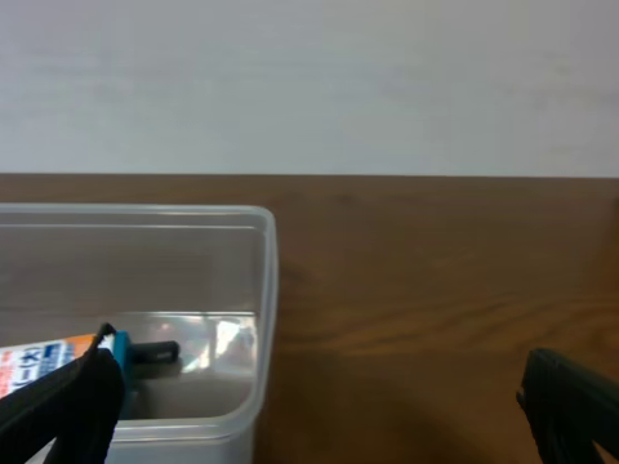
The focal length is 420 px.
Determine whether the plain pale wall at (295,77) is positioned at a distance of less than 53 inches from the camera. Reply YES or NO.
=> YES
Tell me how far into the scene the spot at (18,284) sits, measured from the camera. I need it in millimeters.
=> Approximately 339 millimeters.
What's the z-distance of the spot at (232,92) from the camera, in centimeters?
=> It's roughly 55.1 centimeters from the lens.
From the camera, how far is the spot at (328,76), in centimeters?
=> 54.8 centimeters.
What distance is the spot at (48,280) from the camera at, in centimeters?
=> The depth is 33.7 centimeters.
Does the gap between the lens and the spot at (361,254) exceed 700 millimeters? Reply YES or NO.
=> NO
